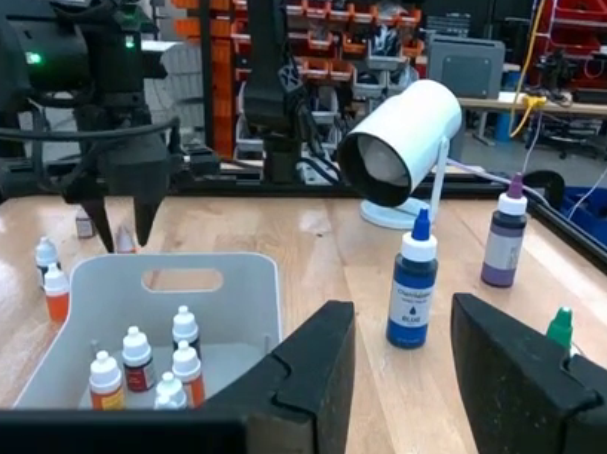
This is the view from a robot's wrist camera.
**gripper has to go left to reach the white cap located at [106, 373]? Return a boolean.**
true

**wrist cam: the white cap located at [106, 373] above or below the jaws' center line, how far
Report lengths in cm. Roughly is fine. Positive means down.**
13

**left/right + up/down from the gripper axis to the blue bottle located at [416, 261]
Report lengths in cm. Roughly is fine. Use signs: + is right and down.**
[3, 9]

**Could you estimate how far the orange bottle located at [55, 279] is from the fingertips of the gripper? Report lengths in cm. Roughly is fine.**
36

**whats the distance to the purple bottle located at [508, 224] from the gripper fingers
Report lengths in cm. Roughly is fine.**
37

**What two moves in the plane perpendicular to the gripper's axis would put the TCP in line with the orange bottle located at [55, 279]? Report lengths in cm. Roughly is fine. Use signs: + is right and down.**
[-25, 11]

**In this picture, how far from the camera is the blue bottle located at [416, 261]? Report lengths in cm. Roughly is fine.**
36

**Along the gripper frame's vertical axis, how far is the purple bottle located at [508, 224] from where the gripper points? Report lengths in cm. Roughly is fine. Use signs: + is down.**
10

